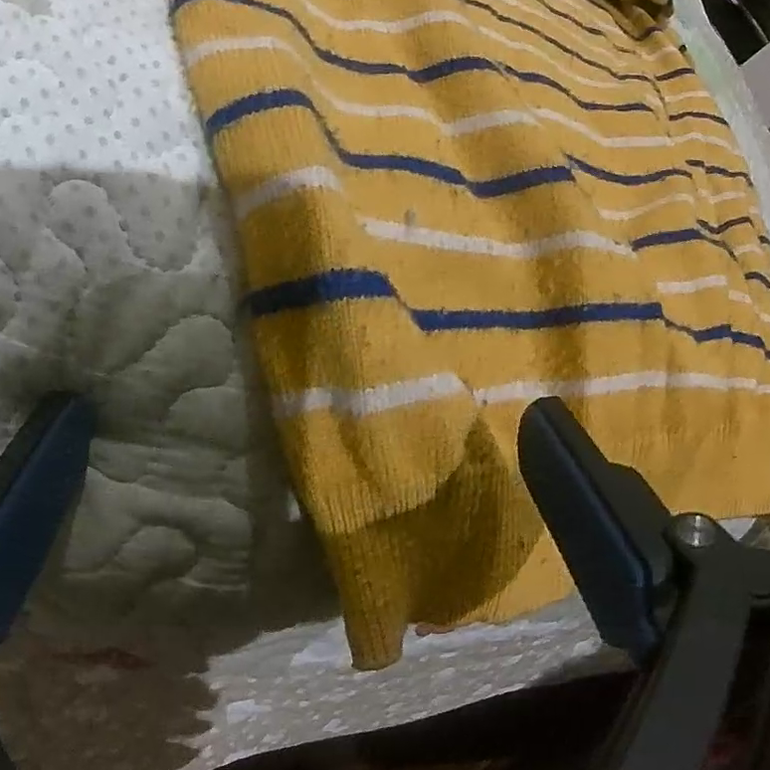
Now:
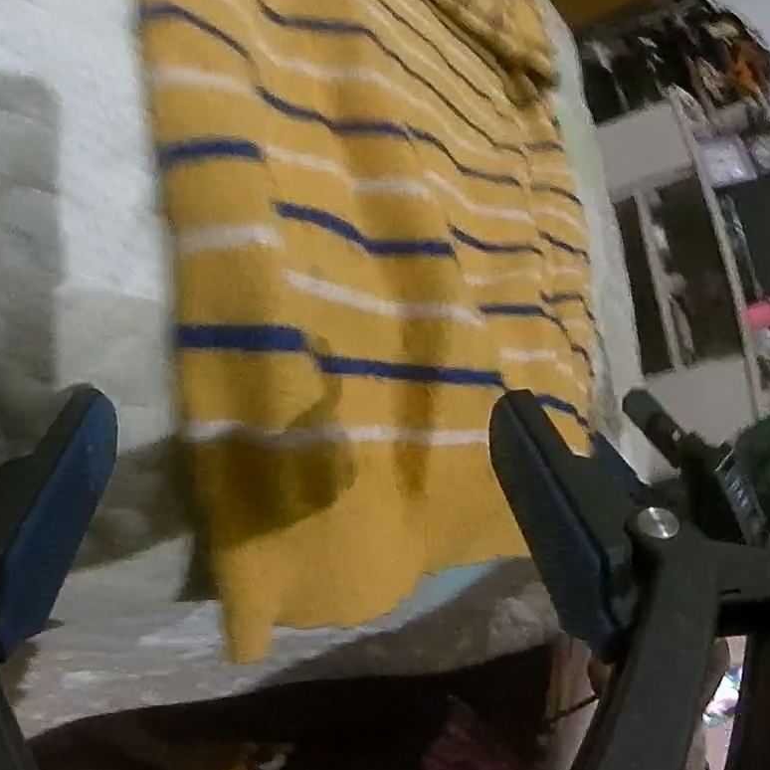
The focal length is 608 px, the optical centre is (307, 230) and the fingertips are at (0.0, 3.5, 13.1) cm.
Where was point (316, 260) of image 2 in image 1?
[409, 207]
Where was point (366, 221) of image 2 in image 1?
[468, 163]
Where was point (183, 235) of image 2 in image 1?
[237, 198]
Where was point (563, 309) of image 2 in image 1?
[730, 236]
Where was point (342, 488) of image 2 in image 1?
[471, 459]
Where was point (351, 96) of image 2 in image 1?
[427, 41]
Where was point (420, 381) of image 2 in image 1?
[562, 326]
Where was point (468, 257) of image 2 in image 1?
[603, 190]
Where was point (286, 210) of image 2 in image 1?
[362, 160]
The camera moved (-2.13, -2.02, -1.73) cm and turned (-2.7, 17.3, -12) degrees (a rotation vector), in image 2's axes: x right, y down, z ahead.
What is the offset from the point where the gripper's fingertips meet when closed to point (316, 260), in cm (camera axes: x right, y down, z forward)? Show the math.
Match in image 1: (409, 207)
Lens distortion: small
Corrected for the turn = (409, 207) rotated by (2.7, -17.3, 12) degrees = (231, 181)
Shift in x = 231 - 316 = -85 px
Pixels from centre = 231 - 307 = -76 px
Depth = (focal length × move right - pixels from centre × move ahead) / shift = (608 × (-2.13) - (-76) × (-1.73)) / (-85) = (-1295.04 - 131.48) / (-85) = -1426.52 / (-85) = 16.8 cm
Right of the camera = (x - centre x) × depth / focal length = (316 - 307) × 16.8 / 608 = 0.2 cm
Down from the camera = (y - centre y) × depth / focal length = (260 - 230) × 16.8 / 608 = 0.8 cm
From the fingertips = (right, down, depth) - fingertips = (0.2, 0.8, 16.8) - (0.0, 3.5, 13.1) = (0.2, -2.7, 3.7) cm
Between the fingers? no
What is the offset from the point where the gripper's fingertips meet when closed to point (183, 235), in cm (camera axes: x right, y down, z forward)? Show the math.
Match in image 1: (237, 198)
Lens distortion: small
Corrected for the turn = (237, 198) rotated by (2.7, -17.3, 12) degrees = (51, 130)
Shift in x = 51 - 183 = -132 px
Pixels from centre = 51 - 307 = -256 px
Depth = (focal length × move right - pixels from centre × move ahead) / shift = (608 × (-2.13) - (-256) × (-1.73)) / (-132) = (-1295.04 - 442.88) / (-132) = -1737.92 / (-132) = 13.2 cm
Right of the camera = (x - centre x) × depth / focal length = (183 - 307) × 13.2 / 608 = -2.7 cm
Down from the camera = (y - centre y) × depth / focal length = (235 - 230) × 13.2 / 608 = 0.1 cm
From the fingertips = (right, down, depth) - fingertips = (-2.7, 0.1, 13.2) - (0.0, 3.5, 13.1) = (-2.7, -3.4, 0.1) cm
Between the fingers? no
